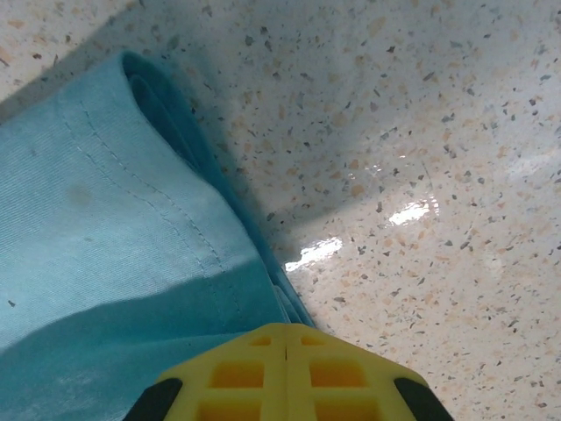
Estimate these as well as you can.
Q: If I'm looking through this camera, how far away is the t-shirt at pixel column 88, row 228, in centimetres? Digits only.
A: 10.5
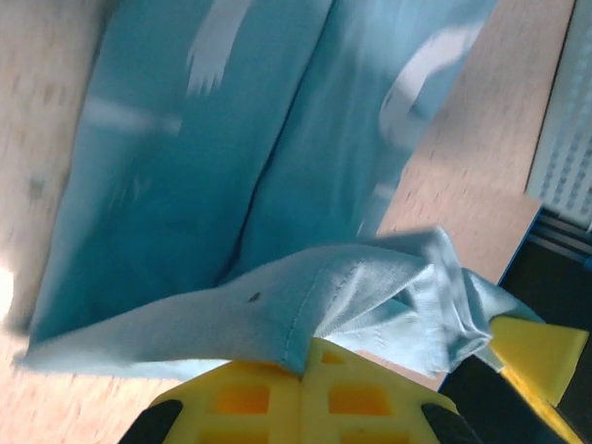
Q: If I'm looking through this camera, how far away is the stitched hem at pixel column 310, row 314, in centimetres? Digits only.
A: 8.5
